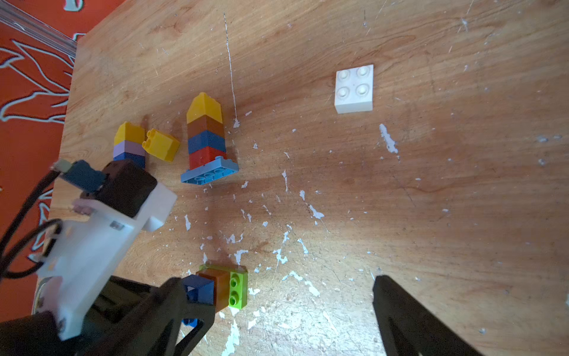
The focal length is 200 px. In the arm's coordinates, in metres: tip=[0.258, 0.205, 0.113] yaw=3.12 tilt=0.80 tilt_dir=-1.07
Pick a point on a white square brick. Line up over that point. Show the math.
White square brick: pixel (354, 79)
Going straight down, the gripper lands at: (329, 254)
Error right in the picture ≈ 0.033 m
Error up in the picture ≈ 0.145 m
Picture right, in the arm's axes = (cos(yaw), sin(yaw)) = (cos(3.12), sin(3.12)) = (-1.000, 0.022)
Picture up, in the arm's axes = (-sin(yaw), cos(yaw)) = (-0.022, -1.000)
Move = error right · picture right + error up · picture up = 0.033 · (-1.000, 0.022) + 0.145 · (-0.022, -1.000) = (-0.036, -0.144) m
New position = tip + move = (0.258, 0.205) + (-0.036, -0.144) = (0.222, 0.061) m
Length of the move = √((-0.036)² + (-0.144)²) = 0.148 m
Lined up already (within 0.02 m)? 0.148 ≥ 0.02, so no
